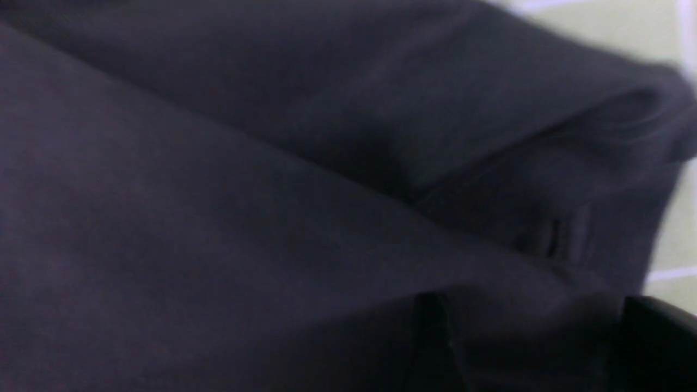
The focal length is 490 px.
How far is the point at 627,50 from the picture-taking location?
0.130m

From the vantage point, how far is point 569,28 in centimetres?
12.8

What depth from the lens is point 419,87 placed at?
0.423 ft

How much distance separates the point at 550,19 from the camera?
127 mm
